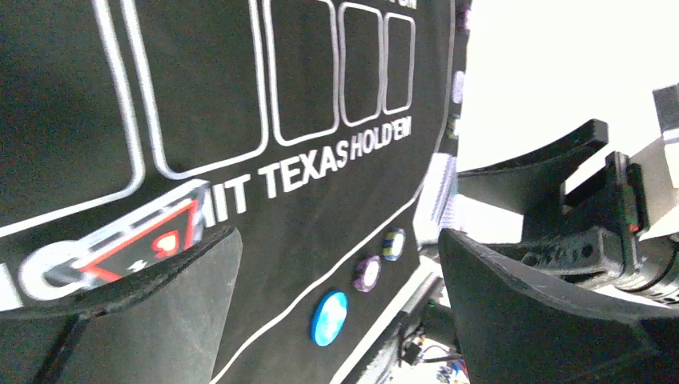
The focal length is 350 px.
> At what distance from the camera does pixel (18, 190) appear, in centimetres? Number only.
11.5
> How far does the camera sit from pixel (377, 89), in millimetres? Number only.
325
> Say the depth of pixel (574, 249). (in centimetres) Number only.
18.9
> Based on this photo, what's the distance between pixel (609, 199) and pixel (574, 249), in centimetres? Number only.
4.0
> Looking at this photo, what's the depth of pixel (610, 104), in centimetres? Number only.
62.6
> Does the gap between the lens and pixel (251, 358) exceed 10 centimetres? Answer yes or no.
Yes.
